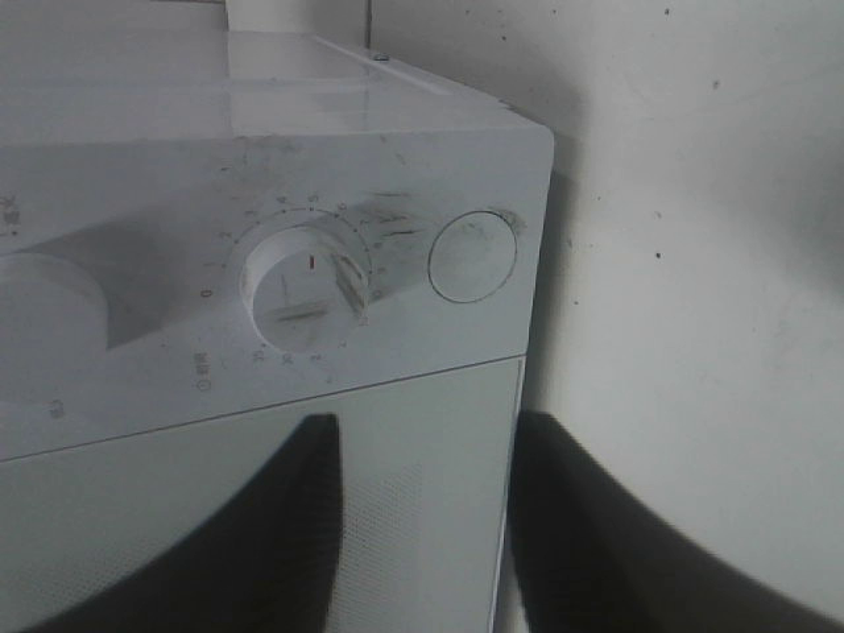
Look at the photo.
- How wide should I open the fingers to get around the round button at (x=472, y=253) in cm? Digits only.
= 3.5
